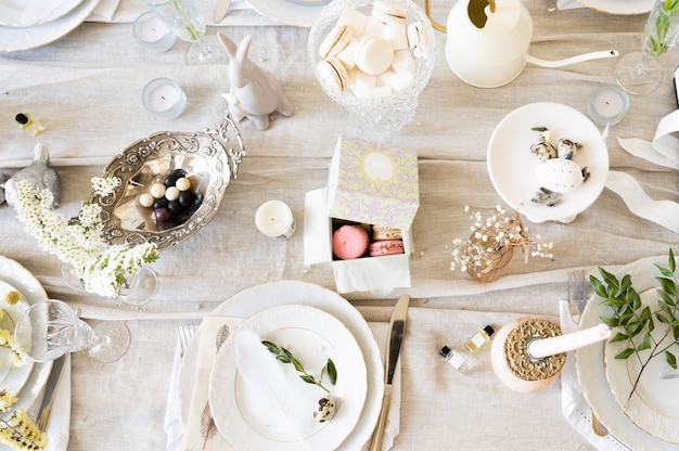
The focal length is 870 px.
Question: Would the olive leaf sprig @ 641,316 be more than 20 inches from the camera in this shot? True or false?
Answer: true

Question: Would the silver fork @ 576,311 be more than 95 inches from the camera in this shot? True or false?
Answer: false

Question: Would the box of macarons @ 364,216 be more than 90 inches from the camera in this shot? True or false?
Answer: false

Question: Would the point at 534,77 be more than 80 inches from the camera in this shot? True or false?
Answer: false

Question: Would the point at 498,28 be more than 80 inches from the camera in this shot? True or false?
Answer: false

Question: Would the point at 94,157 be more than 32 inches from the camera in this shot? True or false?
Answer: true

